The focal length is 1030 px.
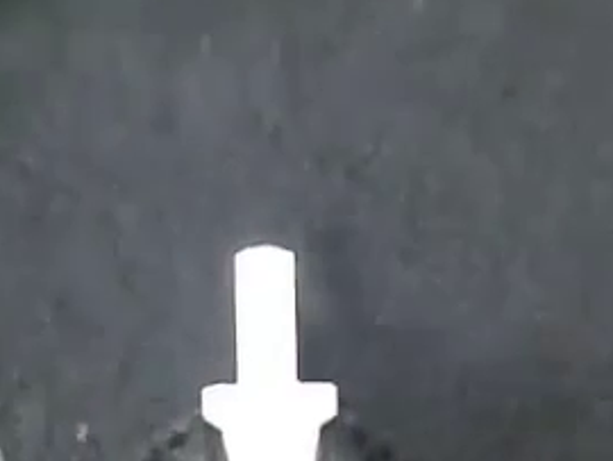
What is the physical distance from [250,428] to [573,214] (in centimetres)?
4.6

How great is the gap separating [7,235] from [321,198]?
0.038 metres

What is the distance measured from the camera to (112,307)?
12.8 cm

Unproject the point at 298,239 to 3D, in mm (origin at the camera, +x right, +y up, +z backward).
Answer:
(-1, -1, -125)

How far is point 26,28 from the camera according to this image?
120 millimetres

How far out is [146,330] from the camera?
12.8cm

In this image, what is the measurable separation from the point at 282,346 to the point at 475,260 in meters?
0.026

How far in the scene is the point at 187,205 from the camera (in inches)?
4.89

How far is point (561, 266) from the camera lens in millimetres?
125

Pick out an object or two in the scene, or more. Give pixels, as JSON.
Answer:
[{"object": "plug", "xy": [264, 337]}]

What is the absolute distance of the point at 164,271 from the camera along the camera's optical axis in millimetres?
126

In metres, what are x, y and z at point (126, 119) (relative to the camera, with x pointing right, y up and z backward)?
(-0.021, 0.013, -0.122)

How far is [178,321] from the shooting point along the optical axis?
0.420ft

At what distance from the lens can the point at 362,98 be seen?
120 mm
